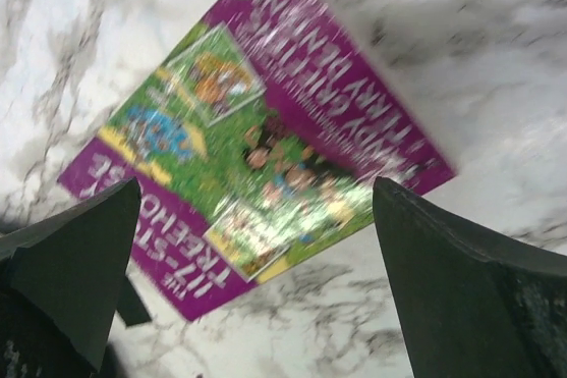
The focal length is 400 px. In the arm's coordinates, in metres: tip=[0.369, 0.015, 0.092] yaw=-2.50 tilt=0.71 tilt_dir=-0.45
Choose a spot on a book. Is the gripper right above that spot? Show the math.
Book: at (257, 141)
Where the gripper would land: (298, 150)
Gap right in the picture ≈ -0.021 m
Gap up in the picture ≈ 0.003 m
Picture right, in the arm's axes = (cos(yaw), sin(yaw)) = (cos(-2.50), sin(-2.50)) = (-0.801, -0.598)
Picture up, in the arm's axes = (-sin(yaw), cos(yaw)) = (0.598, -0.801)
Move = gap right × picture right + gap up × picture up = -0.021 × (-0.801, -0.598) + 0.003 × (0.598, -0.801) = (0.019, 0.010) m
Target = tip + move = (0.369, 0.015) + (0.019, 0.010) = (0.388, 0.025) m
Length of the move = √(0.019² + 0.010²) = 0.021 m
Lined up (within 0.02 m)? 0.021 ≥ 0.02, so no
